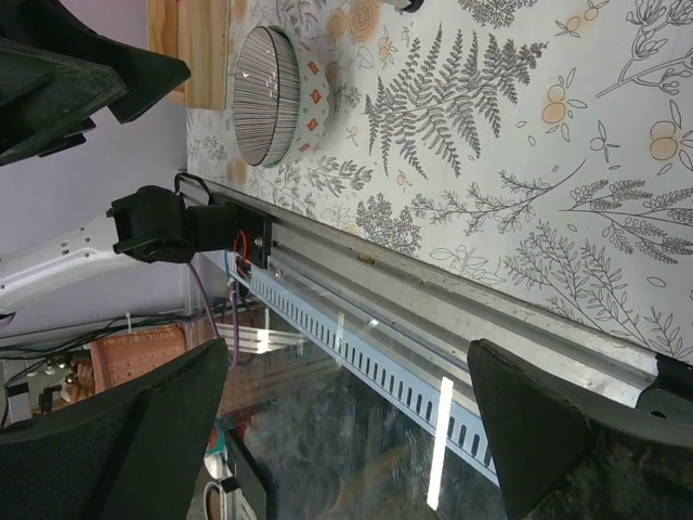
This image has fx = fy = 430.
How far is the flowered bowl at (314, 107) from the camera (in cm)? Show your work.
True size ≈ 8.8 cm
Edges: (298, 38), (307, 149)
Size in the image = √((307 - 298)² + (149 - 38)²) = 111 px
Depth = focal length · true size / size in the image = 430 · 8.8 / 111 = 34.1 cm
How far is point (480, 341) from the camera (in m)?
0.133
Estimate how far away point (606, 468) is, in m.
0.066
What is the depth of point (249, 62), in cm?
39.2
